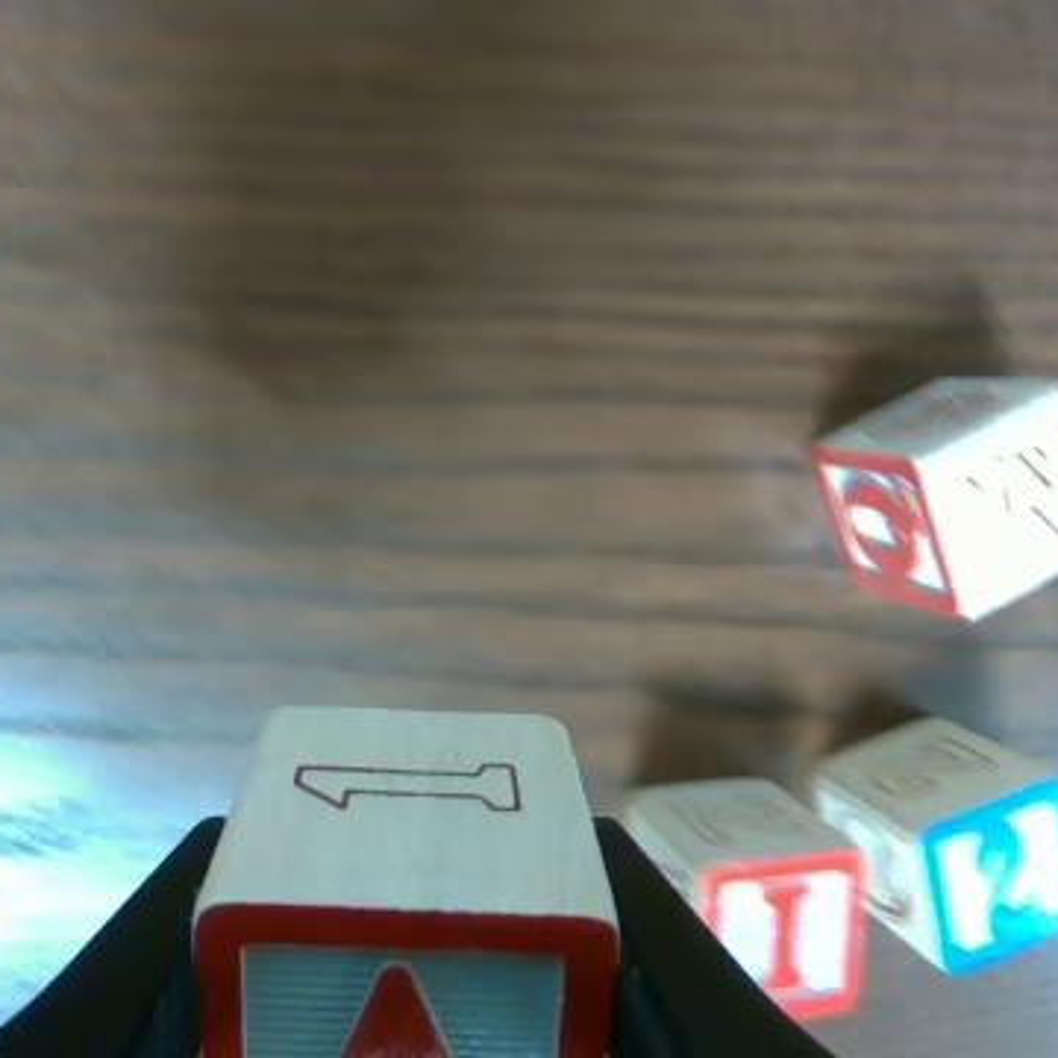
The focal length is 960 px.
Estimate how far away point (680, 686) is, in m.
0.182
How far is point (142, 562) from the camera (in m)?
0.160
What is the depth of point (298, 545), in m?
0.164
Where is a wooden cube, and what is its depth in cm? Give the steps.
Position in the image: (959, 474)
Endpoints: (916, 391), (1017, 594)
Span in pixels = sqrt((1017 - 916)**2 + (594 - 391)**2) = 227 px
Physical span ~ 3.9 cm
Depth = focal length * physical span / span in pixels = 960 * 3.9 / 227 = 16.5 cm
